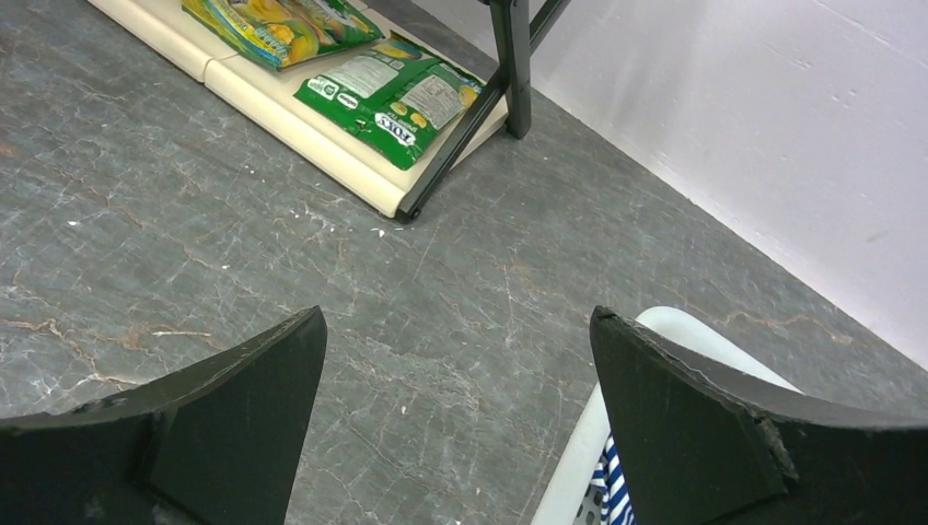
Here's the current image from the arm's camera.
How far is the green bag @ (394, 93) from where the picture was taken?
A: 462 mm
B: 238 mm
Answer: A
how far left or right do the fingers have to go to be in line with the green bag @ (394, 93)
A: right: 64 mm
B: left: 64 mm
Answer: B
